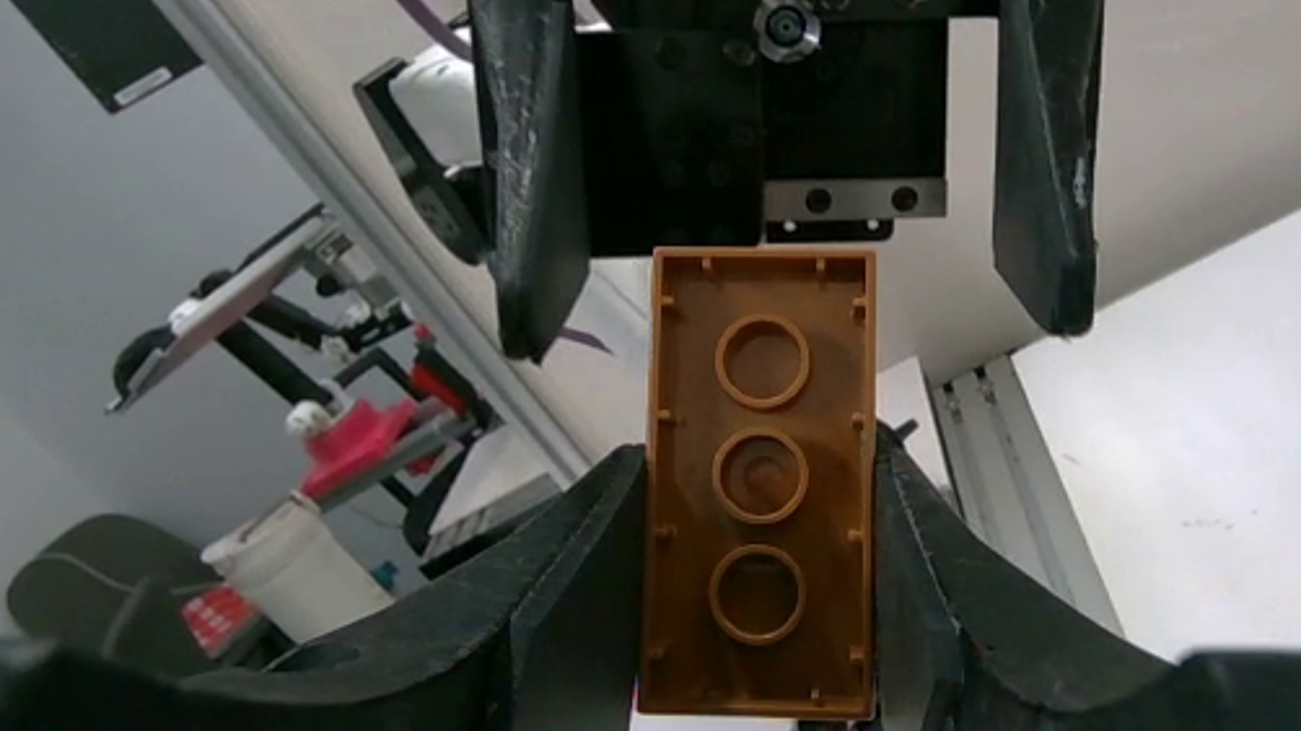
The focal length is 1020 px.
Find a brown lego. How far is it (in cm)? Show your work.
Pixel: (763, 340)
Endpoints: (756, 713), (760, 252)
Span in pixels = sqrt((760 - 756)^2 + (713 - 252)^2) = 461 px
True span ≈ 6.2 cm
Depth = focal length * true span / span in pixels = 1020 * 6.2 / 461 = 13.7 cm
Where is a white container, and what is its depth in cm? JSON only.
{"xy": [278, 561], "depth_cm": 84.4}
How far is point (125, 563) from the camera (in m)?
2.646
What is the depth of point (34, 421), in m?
2.655
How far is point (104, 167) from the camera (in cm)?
237.9
